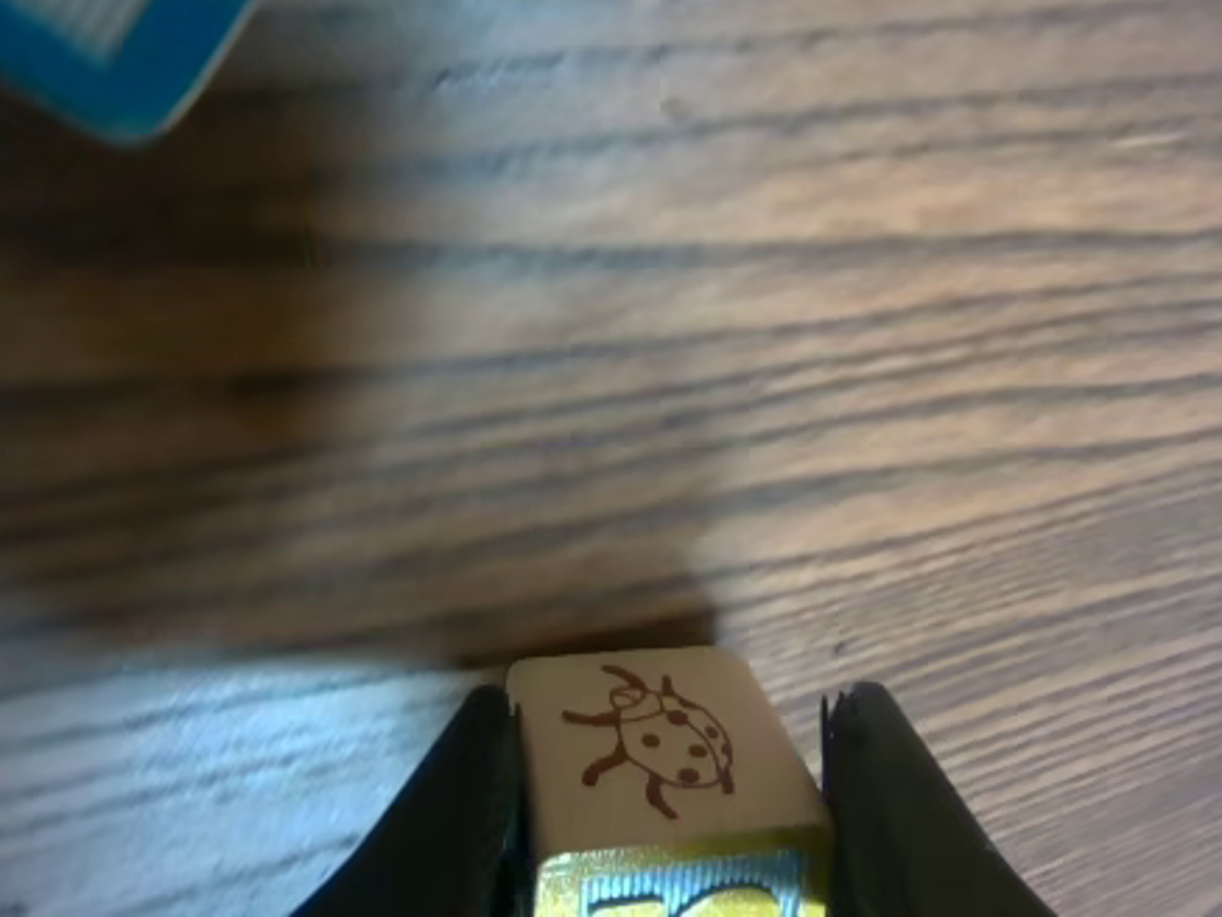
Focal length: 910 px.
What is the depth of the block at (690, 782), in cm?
8.8
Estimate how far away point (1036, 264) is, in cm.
12.2
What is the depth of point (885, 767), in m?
0.075
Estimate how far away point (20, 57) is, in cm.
4.8
